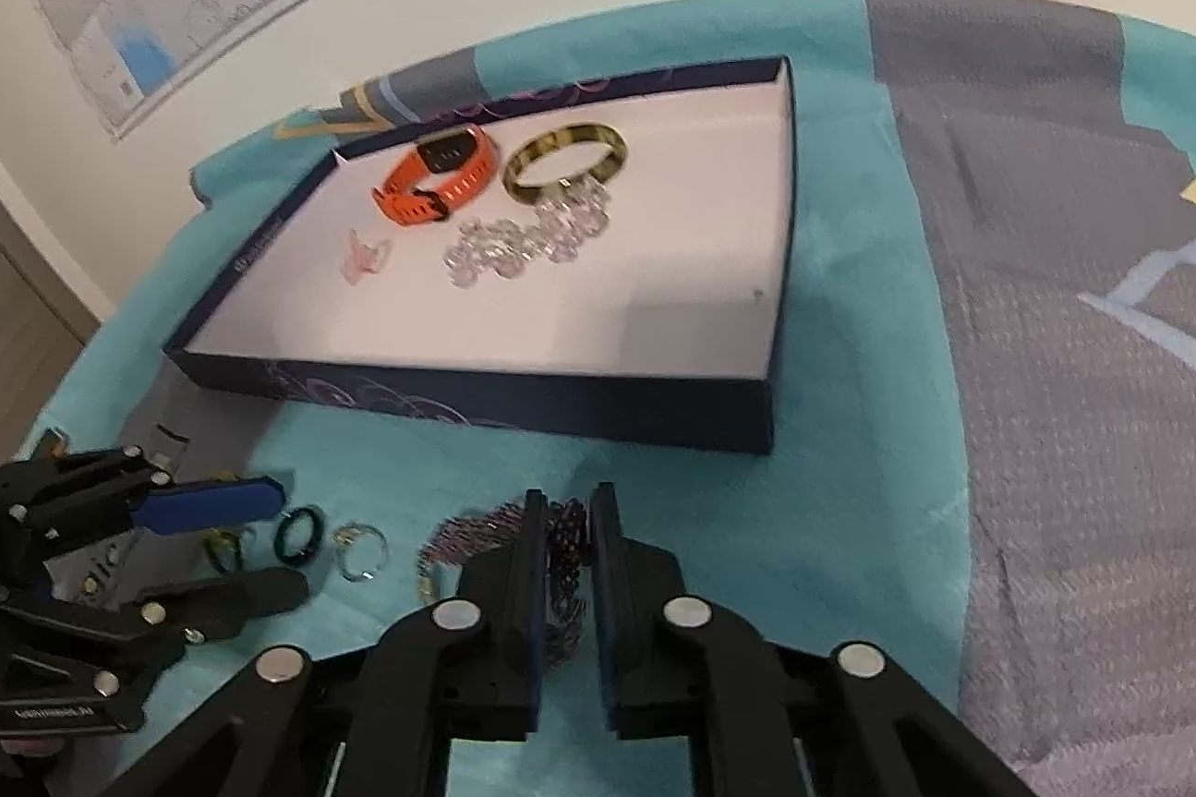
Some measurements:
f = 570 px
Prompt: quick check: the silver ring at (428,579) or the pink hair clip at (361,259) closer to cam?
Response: the silver ring

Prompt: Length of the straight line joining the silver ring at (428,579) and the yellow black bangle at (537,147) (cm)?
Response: 22.0 centimetres

